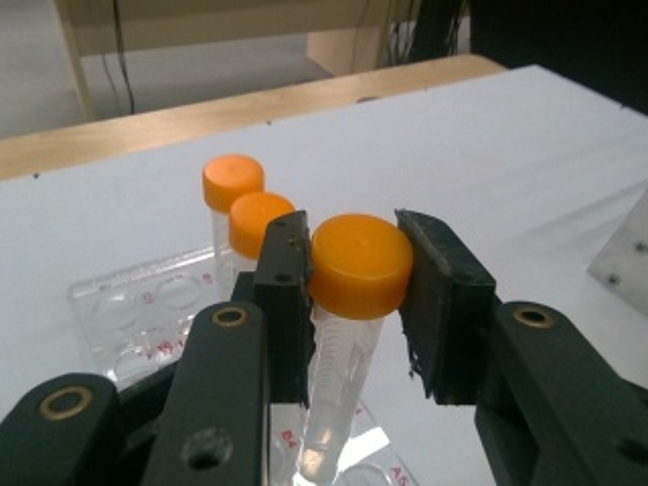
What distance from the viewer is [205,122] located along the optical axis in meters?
0.441

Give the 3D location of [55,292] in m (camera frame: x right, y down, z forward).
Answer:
(-0.156, 0.029, 0.248)

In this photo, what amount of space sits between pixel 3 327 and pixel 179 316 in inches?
5.36

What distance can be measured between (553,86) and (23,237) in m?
0.583

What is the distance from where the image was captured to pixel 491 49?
1396 mm

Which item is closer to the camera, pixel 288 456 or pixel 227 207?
pixel 288 456

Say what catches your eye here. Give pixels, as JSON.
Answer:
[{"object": "clear plastic rack", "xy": [132, 312]}, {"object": "clear tube", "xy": [339, 343]}]

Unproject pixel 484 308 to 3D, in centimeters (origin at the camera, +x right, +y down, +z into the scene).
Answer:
(2.8, 1.2, 7.9)

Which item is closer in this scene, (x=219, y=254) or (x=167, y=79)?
(x=219, y=254)

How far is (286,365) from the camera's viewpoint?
81 mm

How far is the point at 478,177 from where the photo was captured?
0.383m

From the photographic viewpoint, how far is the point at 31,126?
1630mm

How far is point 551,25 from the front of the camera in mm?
1173

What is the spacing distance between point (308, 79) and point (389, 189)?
193.6 centimetres

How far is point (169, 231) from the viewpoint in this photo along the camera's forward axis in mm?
294

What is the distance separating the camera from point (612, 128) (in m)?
0.477

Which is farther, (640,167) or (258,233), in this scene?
(640,167)

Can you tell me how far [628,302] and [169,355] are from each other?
0.940 ft
